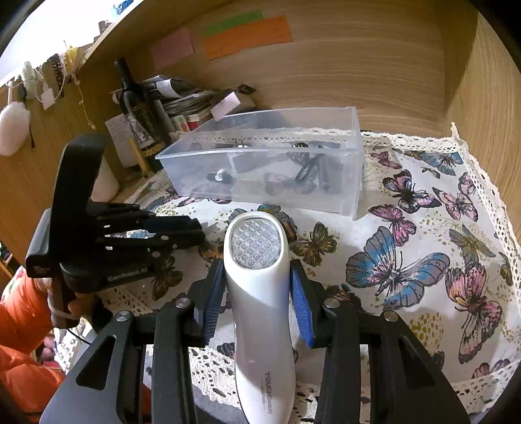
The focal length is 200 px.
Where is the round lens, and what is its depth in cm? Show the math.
Position in the image: (256, 243)
Endpoints: (231, 243), (281, 243)
Apparent size = 281 - 231 = 50 px
Real size ≈ 2.7 cm
Distance = focal length · real size / apparent size = 200 · 2.7 / 50 = 10.8 cm
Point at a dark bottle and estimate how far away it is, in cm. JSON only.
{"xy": [136, 108], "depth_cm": 31.2}
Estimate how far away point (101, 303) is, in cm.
16.9
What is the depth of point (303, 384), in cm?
9.4
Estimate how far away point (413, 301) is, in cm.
10.6
